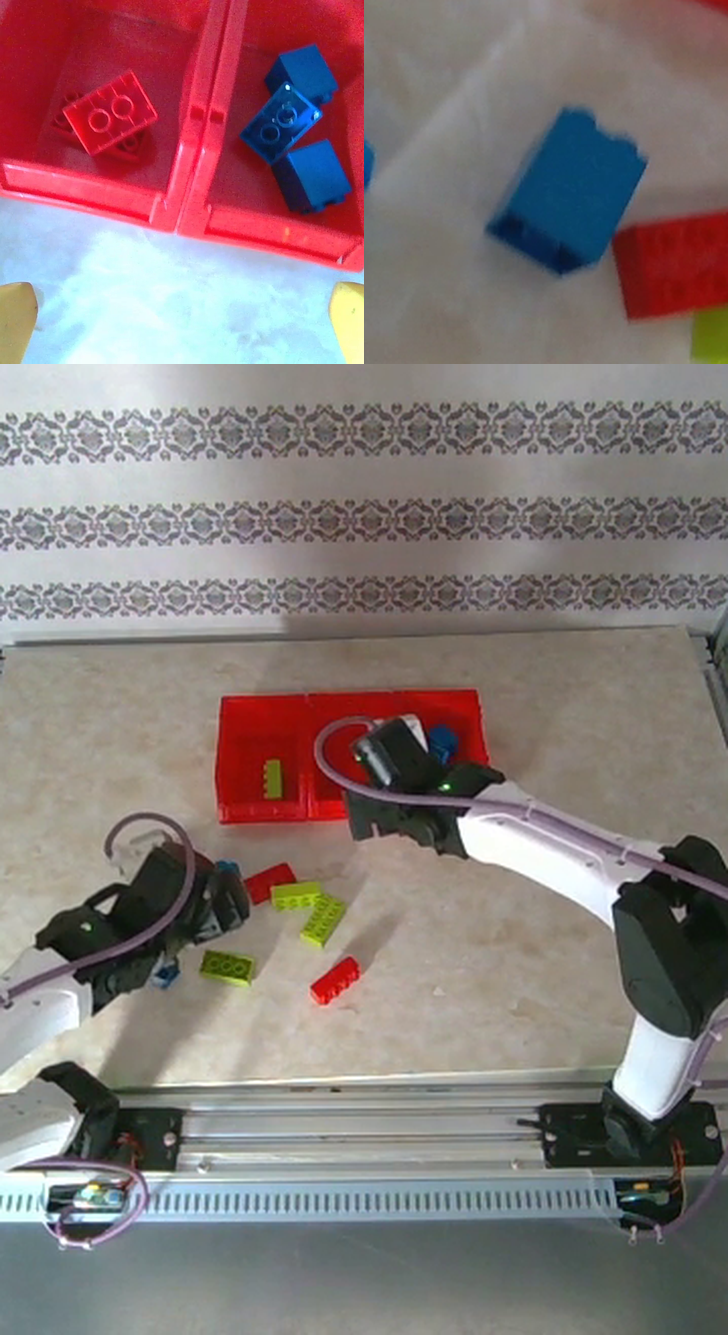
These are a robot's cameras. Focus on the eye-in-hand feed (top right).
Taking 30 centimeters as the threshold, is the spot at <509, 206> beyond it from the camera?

no

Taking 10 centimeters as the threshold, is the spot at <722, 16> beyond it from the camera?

yes

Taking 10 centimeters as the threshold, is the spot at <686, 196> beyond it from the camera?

yes

